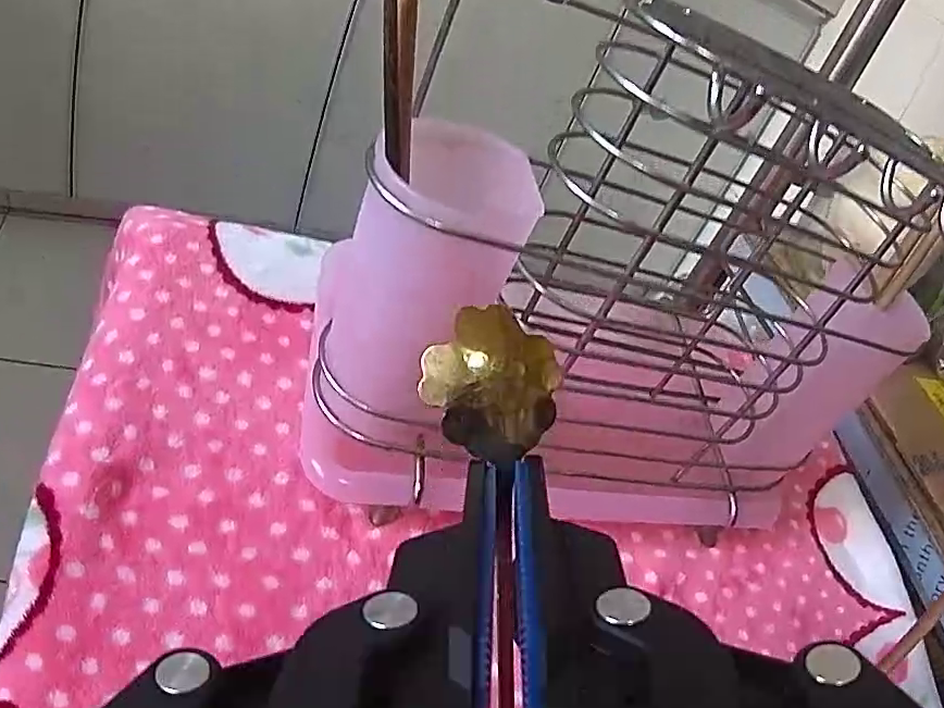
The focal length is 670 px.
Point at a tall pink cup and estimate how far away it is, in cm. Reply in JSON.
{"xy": [406, 277], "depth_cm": 22.3}
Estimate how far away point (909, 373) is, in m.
0.568
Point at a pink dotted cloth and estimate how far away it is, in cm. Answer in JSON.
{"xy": [176, 523], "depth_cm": 25.4}
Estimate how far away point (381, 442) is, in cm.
28.1
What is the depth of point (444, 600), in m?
0.084
